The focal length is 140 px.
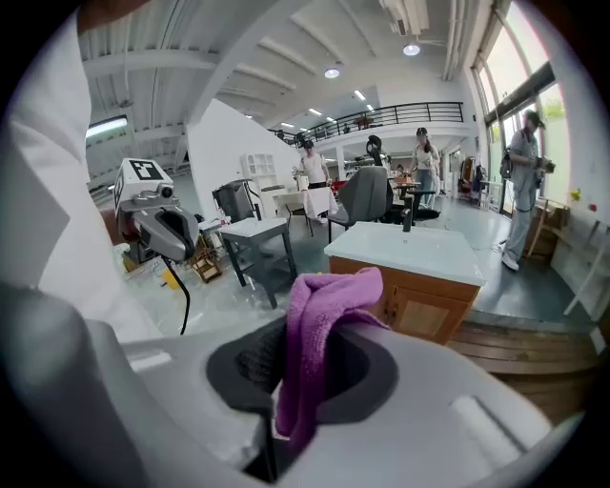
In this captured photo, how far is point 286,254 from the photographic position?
4.637 feet

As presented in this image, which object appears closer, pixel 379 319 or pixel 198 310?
pixel 379 319

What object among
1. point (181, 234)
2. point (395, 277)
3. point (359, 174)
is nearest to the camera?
point (181, 234)

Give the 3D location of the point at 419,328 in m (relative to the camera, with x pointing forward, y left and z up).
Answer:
(0.472, -0.493, -0.372)

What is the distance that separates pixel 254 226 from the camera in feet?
4.235

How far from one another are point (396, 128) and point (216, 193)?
687.3cm

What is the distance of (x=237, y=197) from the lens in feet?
7.967

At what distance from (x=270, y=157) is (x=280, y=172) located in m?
0.611

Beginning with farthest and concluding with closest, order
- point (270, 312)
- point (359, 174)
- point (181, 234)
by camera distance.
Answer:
point (270, 312)
point (359, 174)
point (181, 234)

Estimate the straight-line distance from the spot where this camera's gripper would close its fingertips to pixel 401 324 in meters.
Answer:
0.681

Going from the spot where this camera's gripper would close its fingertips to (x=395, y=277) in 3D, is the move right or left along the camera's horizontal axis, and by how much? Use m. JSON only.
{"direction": "right", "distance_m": 0.336}

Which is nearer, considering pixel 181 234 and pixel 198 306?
pixel 181 234

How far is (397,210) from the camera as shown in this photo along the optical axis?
122.6cm

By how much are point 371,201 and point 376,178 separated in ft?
0.587

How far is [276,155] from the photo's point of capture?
447.4 cm

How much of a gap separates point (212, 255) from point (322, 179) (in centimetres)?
226.5

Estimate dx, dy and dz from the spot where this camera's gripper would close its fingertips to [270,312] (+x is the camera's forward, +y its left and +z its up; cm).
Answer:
(121.3, 34.5, -63.5)

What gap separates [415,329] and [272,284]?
1214mm

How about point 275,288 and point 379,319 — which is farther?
point 275,288

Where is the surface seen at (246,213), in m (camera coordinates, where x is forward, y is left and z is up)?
(2.608, 1.137, 0.565)

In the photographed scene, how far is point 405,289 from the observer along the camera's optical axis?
0.461 m

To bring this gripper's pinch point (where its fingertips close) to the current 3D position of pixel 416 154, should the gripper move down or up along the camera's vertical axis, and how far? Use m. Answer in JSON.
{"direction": "up", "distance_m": 1.537}

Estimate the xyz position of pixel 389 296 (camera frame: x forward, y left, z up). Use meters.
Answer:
(0.519, -0.340, -0.222)

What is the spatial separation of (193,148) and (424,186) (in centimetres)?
424.4

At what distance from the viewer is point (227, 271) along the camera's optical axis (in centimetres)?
215.9

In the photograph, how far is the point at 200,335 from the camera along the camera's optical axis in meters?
1.084

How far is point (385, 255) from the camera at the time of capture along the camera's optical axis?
51.0 cm
